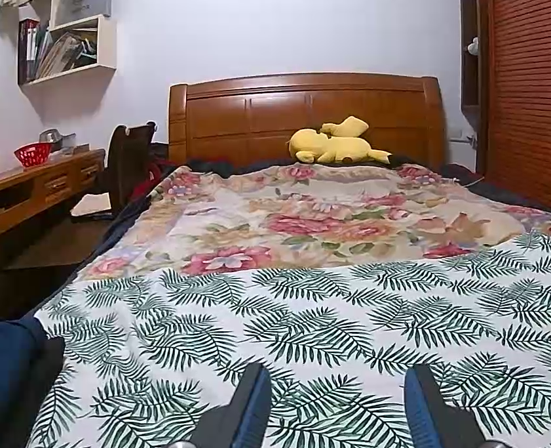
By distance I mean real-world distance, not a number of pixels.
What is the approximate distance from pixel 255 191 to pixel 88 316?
1.012 m

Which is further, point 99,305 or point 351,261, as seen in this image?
point 351,261

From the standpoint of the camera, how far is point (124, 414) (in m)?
0.420

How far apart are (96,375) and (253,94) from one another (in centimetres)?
180.6

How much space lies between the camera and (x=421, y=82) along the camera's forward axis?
2.055m

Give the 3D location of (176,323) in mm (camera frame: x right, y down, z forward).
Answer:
(-170, 161, 650)

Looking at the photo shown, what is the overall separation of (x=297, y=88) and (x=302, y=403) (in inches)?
73.40

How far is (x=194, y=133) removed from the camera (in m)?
2.069

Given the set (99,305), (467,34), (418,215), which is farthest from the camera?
(467,34)

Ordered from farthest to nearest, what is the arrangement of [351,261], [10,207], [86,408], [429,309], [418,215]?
[10,207] → [418,215] → [351,261] → [429,309] → [86,408]

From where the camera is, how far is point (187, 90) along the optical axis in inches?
81.97

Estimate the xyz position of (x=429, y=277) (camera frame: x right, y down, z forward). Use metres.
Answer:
(0.310, 0.104, 0.766)

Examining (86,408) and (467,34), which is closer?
(86,408)

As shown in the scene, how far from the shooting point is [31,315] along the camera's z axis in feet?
2.448

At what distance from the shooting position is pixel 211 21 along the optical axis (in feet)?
6.627

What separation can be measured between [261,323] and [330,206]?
83.6cm

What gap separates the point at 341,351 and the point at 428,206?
0.902 m

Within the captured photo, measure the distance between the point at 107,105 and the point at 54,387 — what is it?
2027 mm

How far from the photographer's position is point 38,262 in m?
1.332

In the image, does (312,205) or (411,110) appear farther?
(411,110)

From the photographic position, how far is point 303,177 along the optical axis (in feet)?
5.794

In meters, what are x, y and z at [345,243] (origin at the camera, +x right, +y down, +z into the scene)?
(0.179, 0.050, 1.021)

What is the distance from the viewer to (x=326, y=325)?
627mm
